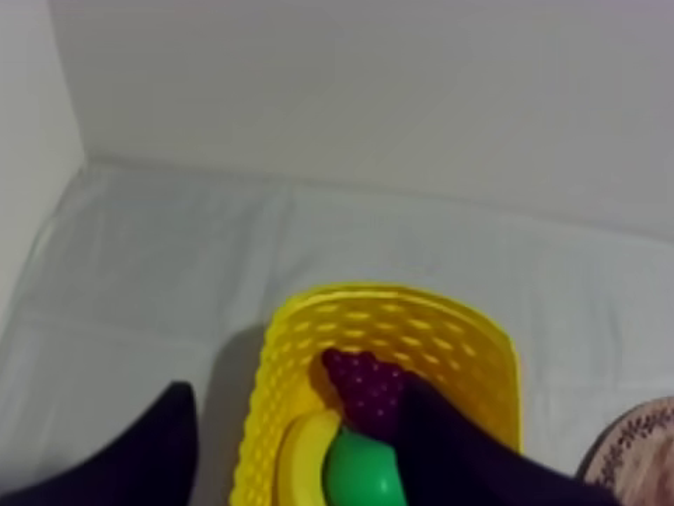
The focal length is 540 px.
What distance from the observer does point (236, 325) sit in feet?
1.673

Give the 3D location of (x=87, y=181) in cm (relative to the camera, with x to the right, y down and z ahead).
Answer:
(-30.7, -9.0, 61.7)

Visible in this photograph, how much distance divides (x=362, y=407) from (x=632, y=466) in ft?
0.891

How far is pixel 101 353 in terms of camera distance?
18.77 inches

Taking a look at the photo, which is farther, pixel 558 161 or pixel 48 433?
pixel 558 161

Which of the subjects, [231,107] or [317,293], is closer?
[317,293]

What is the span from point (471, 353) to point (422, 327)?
0.047 meters

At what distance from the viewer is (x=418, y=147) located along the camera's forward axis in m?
0.592

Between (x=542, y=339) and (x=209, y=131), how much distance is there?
1.414 ft

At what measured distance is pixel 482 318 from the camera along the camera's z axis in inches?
16.41

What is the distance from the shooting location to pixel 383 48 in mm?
507

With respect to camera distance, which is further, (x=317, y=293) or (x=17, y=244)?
(x=17, y=244)

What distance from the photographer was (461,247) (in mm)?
597

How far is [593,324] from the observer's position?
54.7 centimetres

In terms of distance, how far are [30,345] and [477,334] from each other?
1.378 ft

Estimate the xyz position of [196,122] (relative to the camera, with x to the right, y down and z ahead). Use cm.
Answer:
(-15.8, -14.9, 59.2)

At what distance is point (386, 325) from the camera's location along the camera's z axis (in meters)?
0.451

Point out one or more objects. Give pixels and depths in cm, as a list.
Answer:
- basket [404,323]: 44.7 cm
- pear [362,477]: 39.0 cm
- banana [299,470]: 39.4 cm
- grapes [366,386]: 44.1 cm
